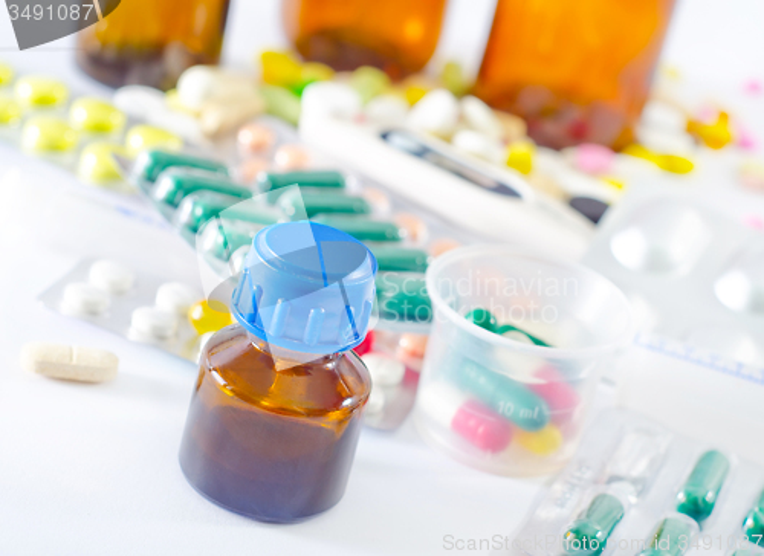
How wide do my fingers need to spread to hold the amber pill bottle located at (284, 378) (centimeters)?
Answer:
2.9
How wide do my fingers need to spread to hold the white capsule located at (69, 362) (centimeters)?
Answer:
0.6
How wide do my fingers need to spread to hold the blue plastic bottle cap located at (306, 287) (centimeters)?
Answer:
2.2
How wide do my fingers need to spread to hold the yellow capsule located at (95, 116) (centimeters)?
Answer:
0.9
